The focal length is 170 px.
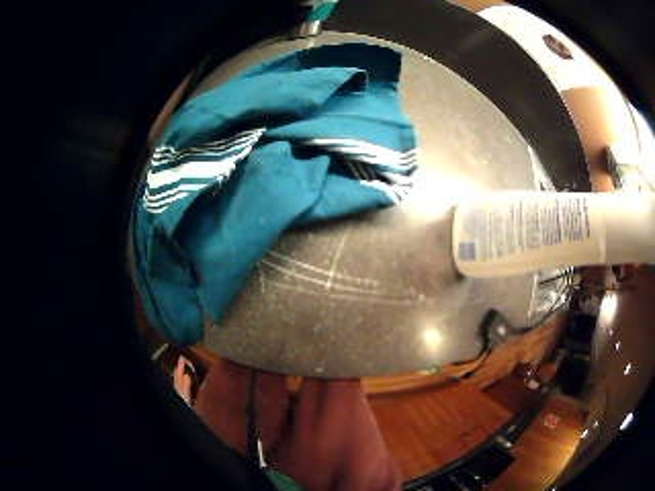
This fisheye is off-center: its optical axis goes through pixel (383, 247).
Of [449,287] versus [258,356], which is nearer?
[258,356]

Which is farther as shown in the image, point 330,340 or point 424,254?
point 424,254

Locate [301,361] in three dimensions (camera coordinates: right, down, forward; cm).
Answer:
(-8.5, 11.7, 13.3)

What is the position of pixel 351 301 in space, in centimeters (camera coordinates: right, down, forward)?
(-3.2, 5.2, 15.4)

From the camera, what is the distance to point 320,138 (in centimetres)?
12.1

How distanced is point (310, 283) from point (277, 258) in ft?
0.126

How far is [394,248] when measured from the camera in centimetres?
17.0

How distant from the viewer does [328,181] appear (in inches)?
5.39

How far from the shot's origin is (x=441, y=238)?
19.0 cm

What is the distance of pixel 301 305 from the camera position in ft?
0.454

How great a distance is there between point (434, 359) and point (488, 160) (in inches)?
12.77

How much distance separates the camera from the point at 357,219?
6.27 inches

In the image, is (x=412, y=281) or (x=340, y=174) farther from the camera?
(x=412, y=281)

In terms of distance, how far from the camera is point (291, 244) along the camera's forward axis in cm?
13.8

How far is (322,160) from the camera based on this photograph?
12.9 centimetres

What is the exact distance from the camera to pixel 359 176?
0.478ft

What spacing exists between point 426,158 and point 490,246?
12.8 cm

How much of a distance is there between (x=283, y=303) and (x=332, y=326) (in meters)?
0.052

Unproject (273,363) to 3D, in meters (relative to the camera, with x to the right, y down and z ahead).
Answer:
(-0.116, 0.121, 0.121)

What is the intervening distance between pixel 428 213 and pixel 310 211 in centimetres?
12.6

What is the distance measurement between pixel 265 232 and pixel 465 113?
0.356m
